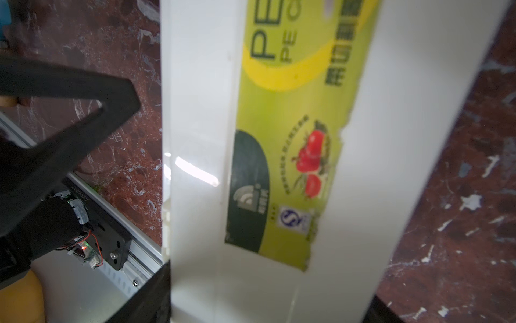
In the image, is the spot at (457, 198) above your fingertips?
Yes.
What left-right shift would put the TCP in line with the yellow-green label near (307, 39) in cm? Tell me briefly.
My estimate is 0.9 cm right.
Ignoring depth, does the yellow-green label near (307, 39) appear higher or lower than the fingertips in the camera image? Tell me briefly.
The yellow-green label near (307, 39) is higher in the camera image.
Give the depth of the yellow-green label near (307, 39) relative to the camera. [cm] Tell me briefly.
4.5 cm, roughly.
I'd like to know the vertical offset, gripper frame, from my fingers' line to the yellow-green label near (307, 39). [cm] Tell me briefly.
Target offset 9.3 cm up.
